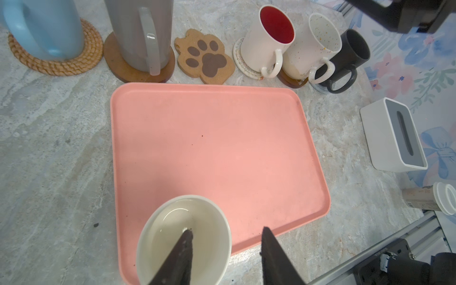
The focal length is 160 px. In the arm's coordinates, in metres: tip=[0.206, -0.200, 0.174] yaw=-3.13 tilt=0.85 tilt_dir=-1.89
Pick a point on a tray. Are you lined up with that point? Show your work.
Tray: pixel (209, 138)
Where the gripper would land if it went straight down: (185, 218)
Error right in the image: about 0.034 m
Error up in the image: about 0.122 m
Image right, in the arm's axes = (cos(yaw), sin(yaw)) = (cos(-3.13), sin(-3.13)) = (-1.000, -0.012)
Image up, in the arm's axes = (-sin(yaw), cos(yaw)) = (0.012, -1.000)
Move = error right * image right + error up * image up = 0.034 * (-1.000, -0.012) + 0.122 * (0.012, -1.000) = (-0.033, -0.122) m
New position = tip + move = (0.206, -0.200) + (-0.033, -0.122) = (0.173, -0.322) m
Distance to move = sqrt((-0.033)^2 + (-0.122)^2) = 0.126 m
Lined up (within 0.02 m)? 0.126 >= 0.02, so no
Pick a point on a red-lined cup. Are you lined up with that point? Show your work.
Red-lined cup: pixel (266, 42)
Where the gripper would land if it went straight down: (185, 218)
Error right in the image: about 0.116 m
Error up in the image: about 0.281 m
Image right, in the arm's axes = (cos(yaw), sin(yaw)) = (cos(-3.13), sin(-3.13)) = (-1.000, -0.012)
Image up, in the arm's axes = (-sin(yaw), cos(yaw)) = (0.012, -1.000)
Move = error right * image right + error up * image up = 0.116 * (-1.000, -0.012) + 0.281 * (0.012, -1.000) = (-0.113, -0.282) m
New position = tip + move = (0.206, -0.200) + (-0.113, -0.282) = (0.093, -0.482) m
Distance to move = sqrt((-0.113)^2 + (-0.282)^2) = 0.304 m
Lined up (within 0.02 m)? 0.304 >= 0.02, so no
